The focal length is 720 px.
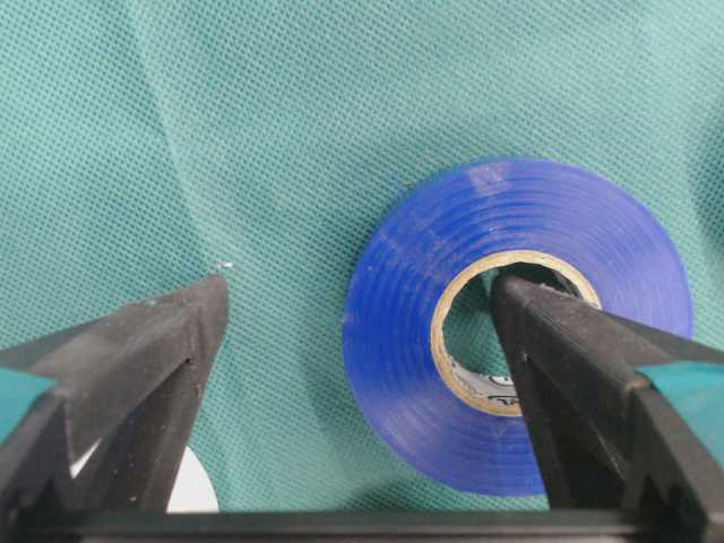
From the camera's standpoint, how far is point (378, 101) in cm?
16.0

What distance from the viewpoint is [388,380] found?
15.1 cm

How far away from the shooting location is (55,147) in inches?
6.38

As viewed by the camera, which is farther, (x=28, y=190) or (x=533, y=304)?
(x=28, y=190)

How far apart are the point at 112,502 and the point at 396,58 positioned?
0.11 meters

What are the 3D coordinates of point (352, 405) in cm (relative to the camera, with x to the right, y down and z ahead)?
(0.0, 3.3, 17.2)

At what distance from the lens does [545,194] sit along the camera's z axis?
144 millimetres

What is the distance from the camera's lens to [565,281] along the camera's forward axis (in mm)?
151

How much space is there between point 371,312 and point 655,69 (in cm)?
8.3

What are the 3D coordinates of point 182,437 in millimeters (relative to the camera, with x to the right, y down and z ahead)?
(-32, 33, 137)

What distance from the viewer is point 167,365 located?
12.6 cm

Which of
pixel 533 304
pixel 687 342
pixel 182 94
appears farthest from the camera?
pixel 182 94

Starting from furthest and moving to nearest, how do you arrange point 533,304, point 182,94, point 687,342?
point 182,94, point 533,304, point 687,342

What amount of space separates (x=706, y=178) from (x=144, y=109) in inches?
5.01

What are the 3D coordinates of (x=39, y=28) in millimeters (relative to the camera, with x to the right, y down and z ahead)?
(-69, -52, 157)

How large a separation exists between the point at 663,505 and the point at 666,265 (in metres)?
0.07

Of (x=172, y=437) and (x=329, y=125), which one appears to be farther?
(x=329, y=125)

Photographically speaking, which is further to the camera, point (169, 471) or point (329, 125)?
point (329, 125)

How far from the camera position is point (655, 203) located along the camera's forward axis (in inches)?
6.42

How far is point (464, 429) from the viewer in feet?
0.50

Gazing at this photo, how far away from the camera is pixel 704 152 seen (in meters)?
0.16

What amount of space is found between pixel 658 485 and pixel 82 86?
0.454 feet

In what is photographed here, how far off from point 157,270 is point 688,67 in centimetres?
12.8
